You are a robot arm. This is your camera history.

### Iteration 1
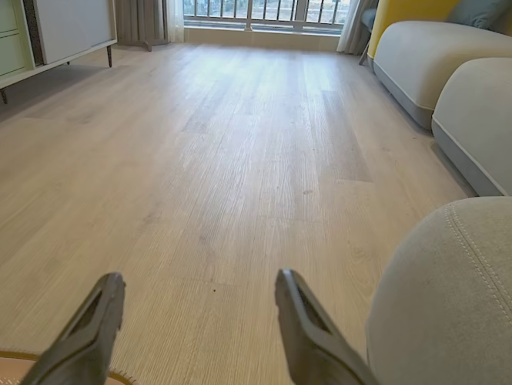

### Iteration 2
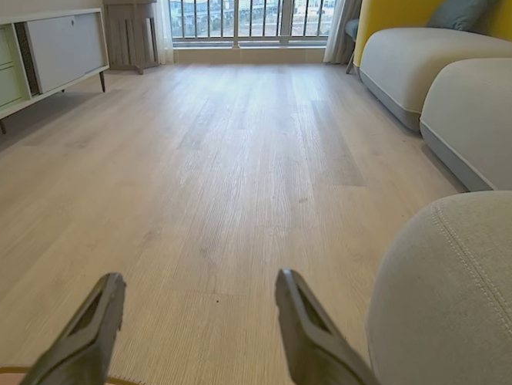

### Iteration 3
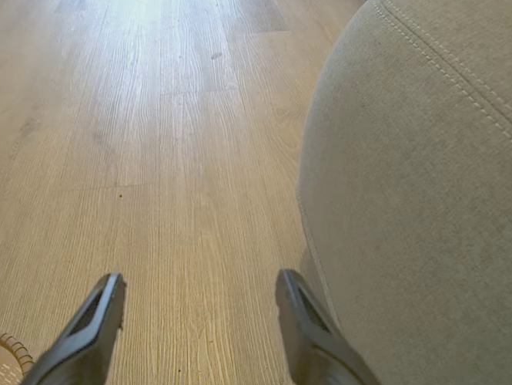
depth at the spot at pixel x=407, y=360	0.24 m
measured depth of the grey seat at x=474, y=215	0.20 m
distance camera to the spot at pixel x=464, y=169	0.21 m
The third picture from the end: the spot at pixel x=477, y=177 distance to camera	1.26 m
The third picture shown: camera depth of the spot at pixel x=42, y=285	0.51 m
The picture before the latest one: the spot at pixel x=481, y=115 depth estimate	1.24 m
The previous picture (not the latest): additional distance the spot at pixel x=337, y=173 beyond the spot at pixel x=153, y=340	0.76 m
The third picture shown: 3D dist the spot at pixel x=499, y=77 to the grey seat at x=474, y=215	0.07 m
